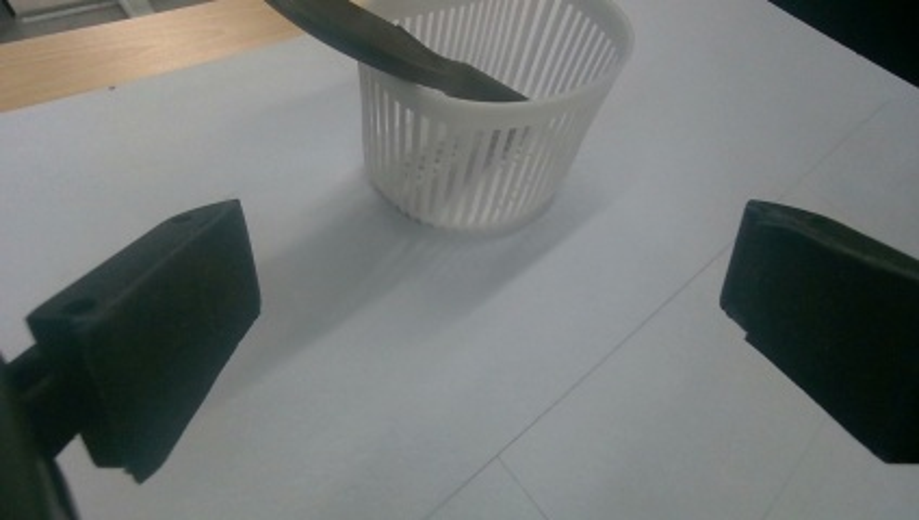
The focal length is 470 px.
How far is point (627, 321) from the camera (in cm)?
24.9
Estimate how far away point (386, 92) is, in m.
0.20
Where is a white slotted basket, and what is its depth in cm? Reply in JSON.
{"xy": [467, 159], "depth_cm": 20.7}
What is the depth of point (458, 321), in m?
0.23
